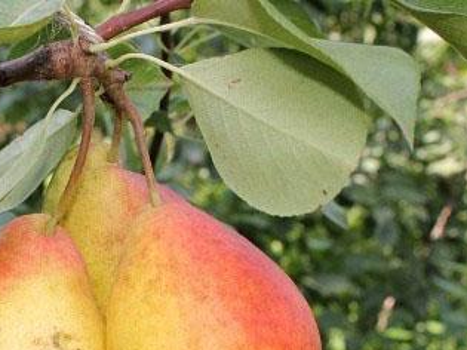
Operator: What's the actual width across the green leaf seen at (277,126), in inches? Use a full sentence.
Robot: To grasp the green leaf seen at (277,126), the gripper must open about 2.1 in.
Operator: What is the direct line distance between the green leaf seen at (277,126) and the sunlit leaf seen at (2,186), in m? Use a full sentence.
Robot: The distance from the green leaf seen at (277,126) to the sunlit leaf seen at (2,186) is 0.098 m.
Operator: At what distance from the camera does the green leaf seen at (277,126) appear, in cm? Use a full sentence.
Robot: Measured from the camera, the green leaf seen at (277,126) is 62.7 cm away.
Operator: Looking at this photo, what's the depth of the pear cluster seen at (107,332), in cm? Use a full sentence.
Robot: The pear cluster seen at (107,332) appears at a camera distance of 62.1 cm.
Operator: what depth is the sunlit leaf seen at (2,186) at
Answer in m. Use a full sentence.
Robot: From where the picture was taken, the sunlit leaf seen at (2,186) is about 0.607 m away.
